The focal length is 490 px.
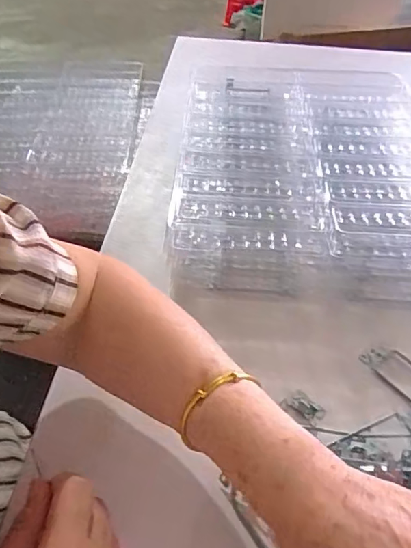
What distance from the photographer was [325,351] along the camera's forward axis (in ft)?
1.68

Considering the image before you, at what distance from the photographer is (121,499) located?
0.45 meters

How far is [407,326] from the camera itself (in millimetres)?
532

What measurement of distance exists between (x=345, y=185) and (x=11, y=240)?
41.7 centimetres

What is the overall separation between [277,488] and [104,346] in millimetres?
160

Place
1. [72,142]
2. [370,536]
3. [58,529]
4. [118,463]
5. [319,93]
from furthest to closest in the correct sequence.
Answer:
[72,142] → [319,93] → [118,463] → [58,529] → [370,536]

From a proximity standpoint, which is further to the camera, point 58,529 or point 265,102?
point 265,102

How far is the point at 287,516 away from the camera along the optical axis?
11.26 inches

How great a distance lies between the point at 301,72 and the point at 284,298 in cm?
42.0

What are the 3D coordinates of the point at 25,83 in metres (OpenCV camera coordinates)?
(-0.374, -0.399, 1.019)

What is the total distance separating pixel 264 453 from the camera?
0.30m

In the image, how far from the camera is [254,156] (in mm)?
647

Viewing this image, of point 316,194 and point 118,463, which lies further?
point 316,194

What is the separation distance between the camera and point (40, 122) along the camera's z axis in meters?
0.95

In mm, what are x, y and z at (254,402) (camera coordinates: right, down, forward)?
(33, 85, 327)

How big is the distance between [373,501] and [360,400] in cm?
19.3

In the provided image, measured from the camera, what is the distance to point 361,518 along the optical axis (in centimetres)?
27.4

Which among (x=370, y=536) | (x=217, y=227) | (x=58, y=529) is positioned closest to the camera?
(x=370, y=536)

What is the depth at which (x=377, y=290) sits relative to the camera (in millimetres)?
550

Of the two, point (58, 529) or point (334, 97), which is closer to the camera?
point (58, 529)

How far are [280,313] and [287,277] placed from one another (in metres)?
0.04

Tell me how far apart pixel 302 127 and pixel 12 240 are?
503mm

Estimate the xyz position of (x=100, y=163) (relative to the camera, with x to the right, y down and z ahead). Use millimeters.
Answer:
(-181, -193, 849)
